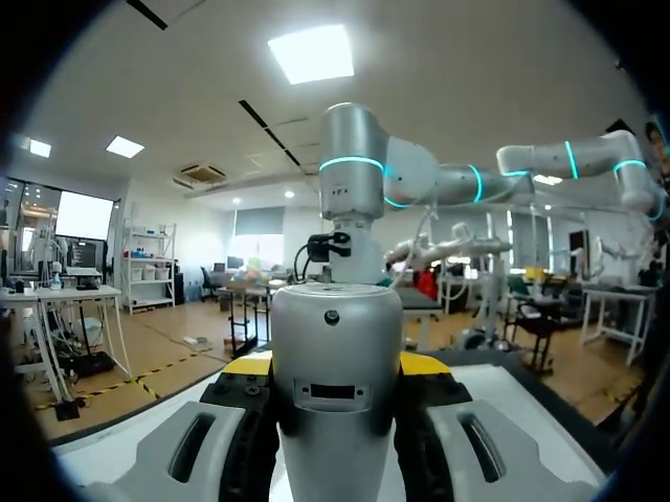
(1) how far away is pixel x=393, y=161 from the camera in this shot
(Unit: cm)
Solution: 32.5 cm.
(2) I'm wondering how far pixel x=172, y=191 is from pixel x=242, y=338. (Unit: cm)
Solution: 388.6 cm.
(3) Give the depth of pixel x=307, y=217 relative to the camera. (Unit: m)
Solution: 4.886 m.
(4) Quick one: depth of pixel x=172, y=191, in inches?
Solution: 147.9 in.
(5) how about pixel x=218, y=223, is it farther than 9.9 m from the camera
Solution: No.
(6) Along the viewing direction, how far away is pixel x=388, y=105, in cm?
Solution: 187.3 cm.
